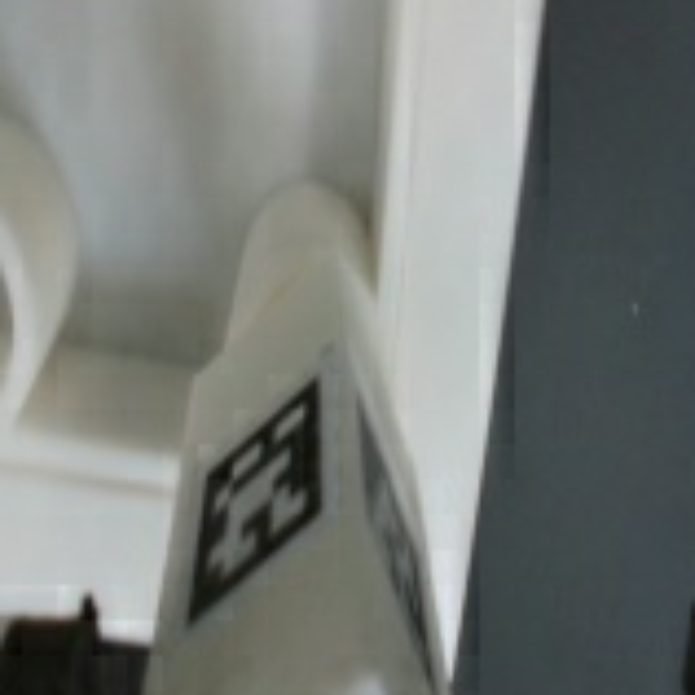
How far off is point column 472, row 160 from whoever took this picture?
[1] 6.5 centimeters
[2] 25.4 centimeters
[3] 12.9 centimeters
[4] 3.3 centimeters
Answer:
[3]
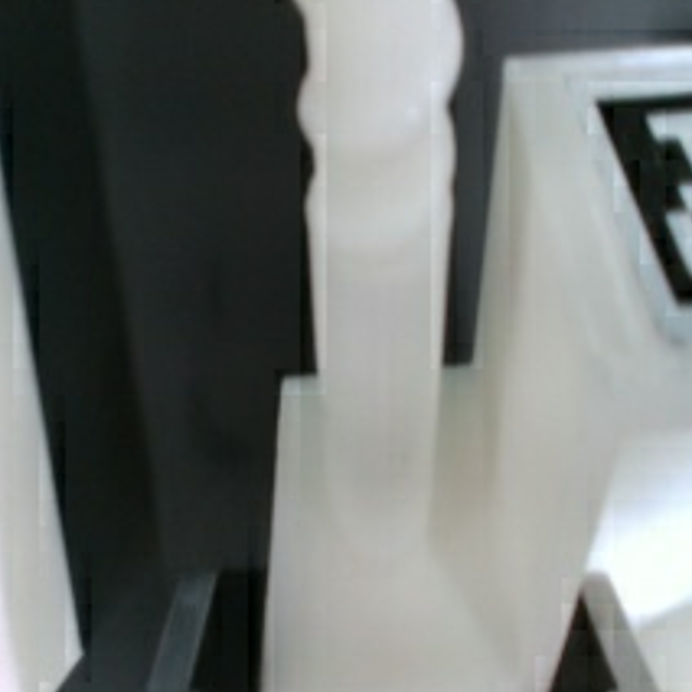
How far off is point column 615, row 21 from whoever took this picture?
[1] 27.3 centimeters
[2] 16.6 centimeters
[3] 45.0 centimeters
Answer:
[2]
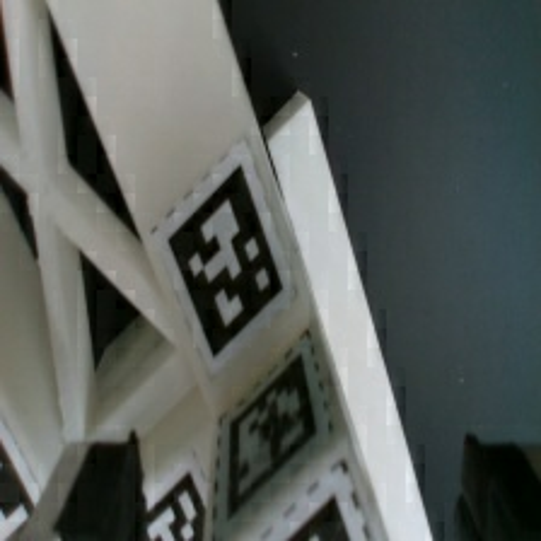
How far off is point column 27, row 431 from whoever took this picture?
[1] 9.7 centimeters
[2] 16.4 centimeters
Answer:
[1]
